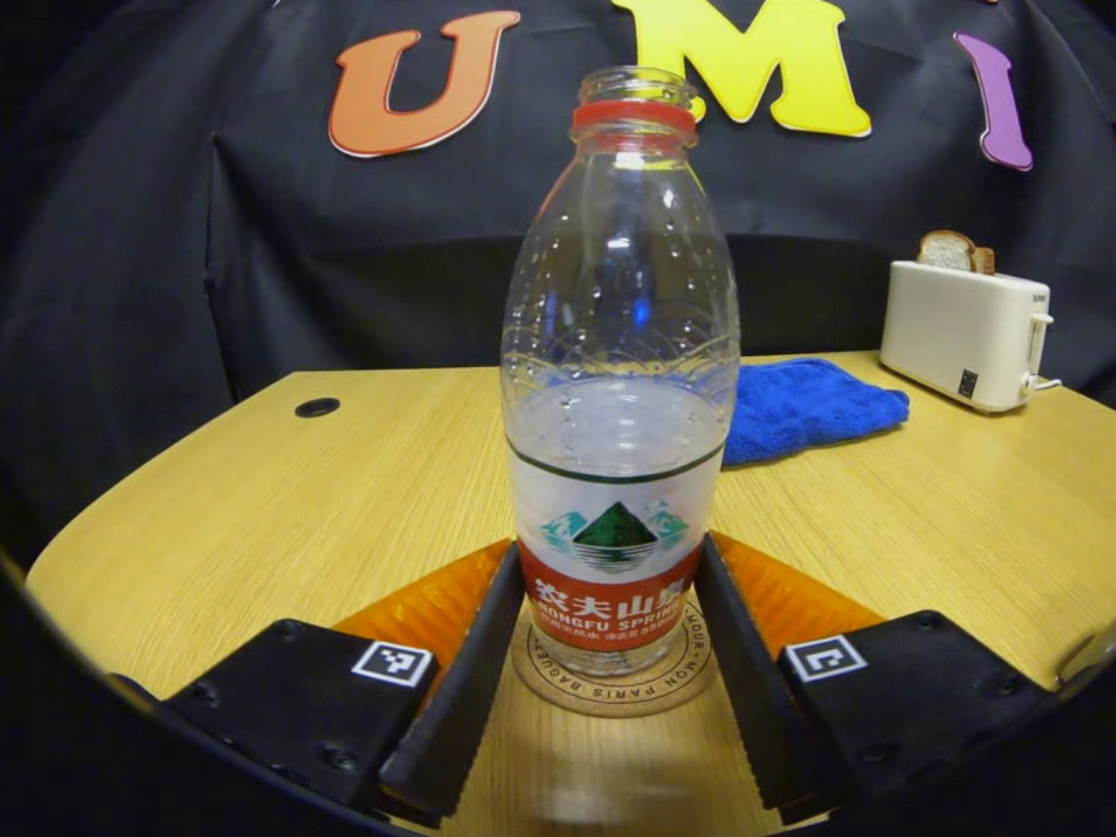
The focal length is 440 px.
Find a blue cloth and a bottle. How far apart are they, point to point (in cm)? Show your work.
Blue cloth: at (803, 407), depth ≈ 32.3 cm
Bottle: at (620, 321), depth ≈ 8.7 cm
Difference across the image ≈ 15.5 cm
Depth difference = 32.3 - 8.7 = 23.6 cm
Total distance = sqrt(difference across the image^2 + depth difference^2) = sqrt(15.5^2 + 23.6^2) = 28.2 cm
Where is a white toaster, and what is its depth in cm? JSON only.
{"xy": [967, 321], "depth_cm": 33.0}
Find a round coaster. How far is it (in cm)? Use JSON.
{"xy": [651, 691], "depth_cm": 11.8}
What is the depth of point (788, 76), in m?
0.417
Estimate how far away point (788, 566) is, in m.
0.110
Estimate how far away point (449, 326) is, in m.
0.515
